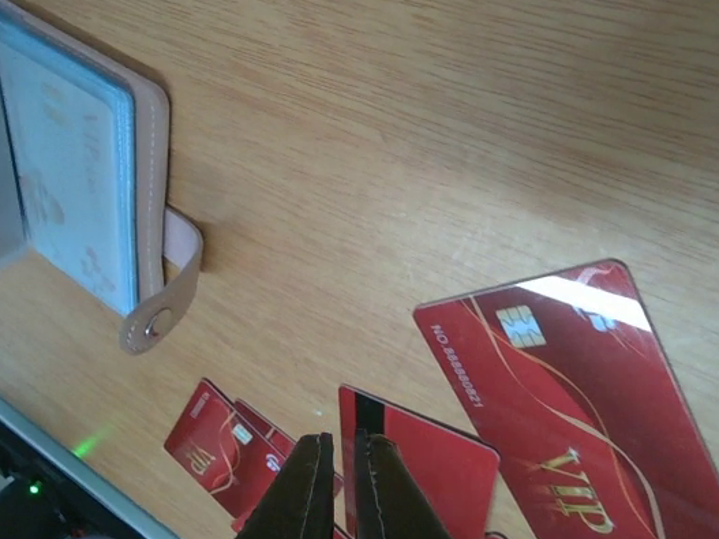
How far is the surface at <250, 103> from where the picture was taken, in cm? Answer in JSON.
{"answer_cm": 13.5}
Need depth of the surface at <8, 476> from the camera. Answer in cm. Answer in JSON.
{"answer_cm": 44.3}
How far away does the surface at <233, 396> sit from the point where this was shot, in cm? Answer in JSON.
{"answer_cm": 21.3}
